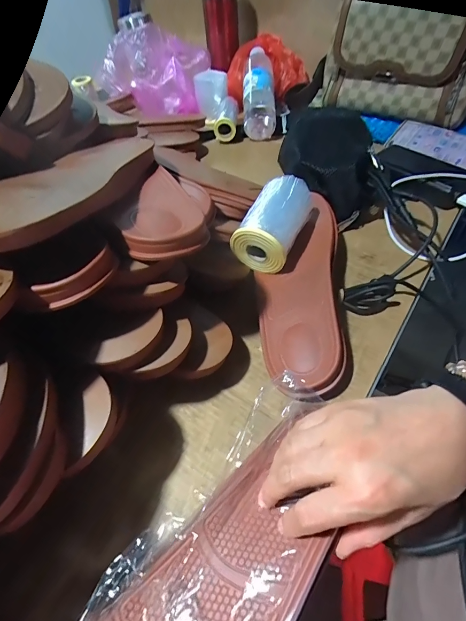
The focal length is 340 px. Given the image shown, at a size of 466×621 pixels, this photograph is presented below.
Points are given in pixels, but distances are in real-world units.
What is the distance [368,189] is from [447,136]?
0.228m

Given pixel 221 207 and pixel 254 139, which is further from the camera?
pixel 254 139

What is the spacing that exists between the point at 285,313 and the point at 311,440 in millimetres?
161

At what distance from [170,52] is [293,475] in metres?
0.825

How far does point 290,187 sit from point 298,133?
5.45 inches

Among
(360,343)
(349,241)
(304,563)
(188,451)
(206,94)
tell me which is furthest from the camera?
(206,94)

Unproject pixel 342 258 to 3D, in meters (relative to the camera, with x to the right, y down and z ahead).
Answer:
(0.144, -0.068, 0.440)

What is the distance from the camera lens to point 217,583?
230 millimetres

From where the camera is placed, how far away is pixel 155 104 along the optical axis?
0.754 meters

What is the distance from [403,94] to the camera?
0.604 m

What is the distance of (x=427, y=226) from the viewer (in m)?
0.464

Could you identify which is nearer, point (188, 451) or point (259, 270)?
point (188, 451)

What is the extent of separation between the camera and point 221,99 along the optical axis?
69.8cm

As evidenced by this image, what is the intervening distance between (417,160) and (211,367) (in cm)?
46.7

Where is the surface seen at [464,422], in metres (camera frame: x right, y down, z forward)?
(0.143, 0.069, 0.207)

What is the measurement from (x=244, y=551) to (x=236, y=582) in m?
0.018

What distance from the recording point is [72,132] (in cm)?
36.9

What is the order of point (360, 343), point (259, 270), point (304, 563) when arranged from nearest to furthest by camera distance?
point (304, 563)
point (360, 343)
point (259, 270)

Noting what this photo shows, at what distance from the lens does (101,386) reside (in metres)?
0.248

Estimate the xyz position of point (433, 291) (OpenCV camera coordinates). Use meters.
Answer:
(0.236, -0.022, 0.395)

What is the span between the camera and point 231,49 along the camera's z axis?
2.538 feet

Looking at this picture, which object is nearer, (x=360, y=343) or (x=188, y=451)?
(x=188, y=451)

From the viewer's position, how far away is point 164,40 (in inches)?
27.56
